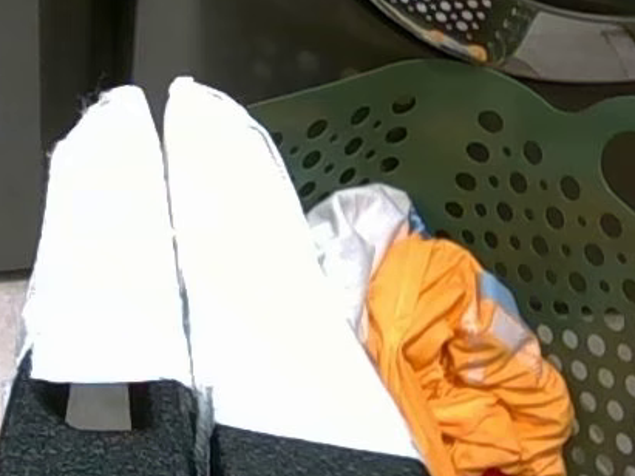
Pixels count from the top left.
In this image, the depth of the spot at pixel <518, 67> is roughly 782mm.
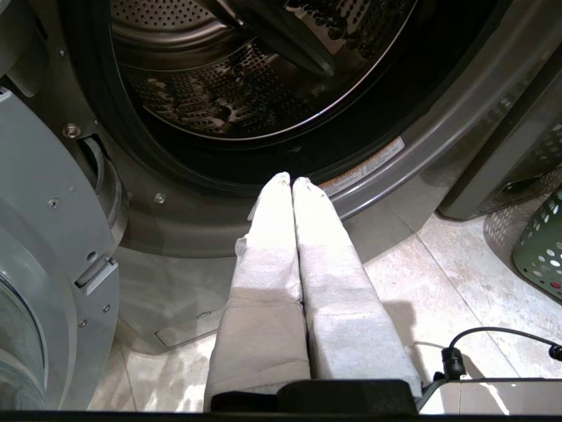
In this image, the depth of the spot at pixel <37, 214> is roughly 207mm.
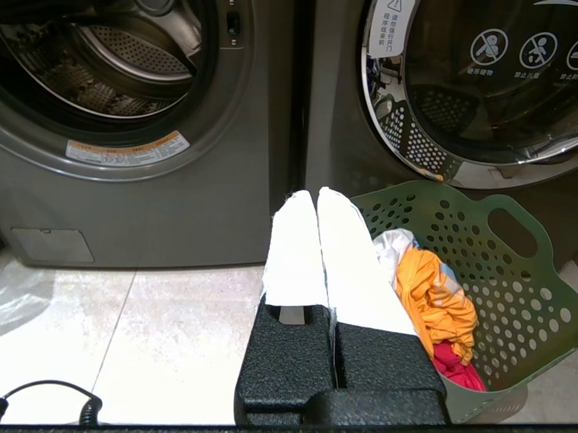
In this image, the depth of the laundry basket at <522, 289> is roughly 656mm.
